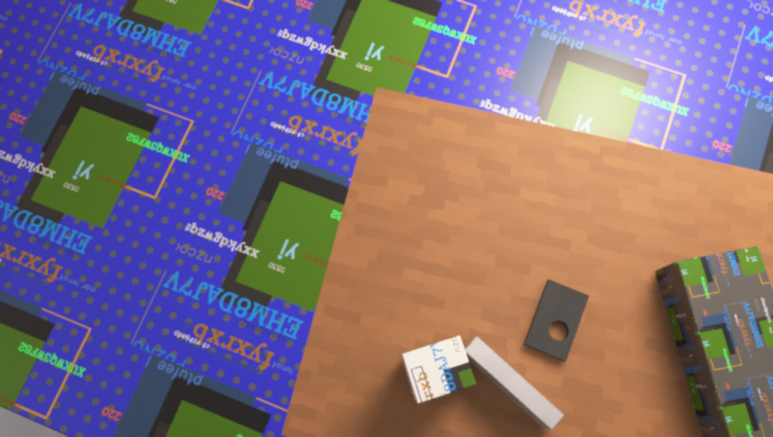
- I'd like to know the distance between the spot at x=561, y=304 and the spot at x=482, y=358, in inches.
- 4.7 inches
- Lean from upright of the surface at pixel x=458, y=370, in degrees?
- 90°
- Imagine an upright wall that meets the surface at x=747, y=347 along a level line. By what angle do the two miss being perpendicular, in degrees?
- 0°
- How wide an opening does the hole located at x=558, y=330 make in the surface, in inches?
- 0.9 inches
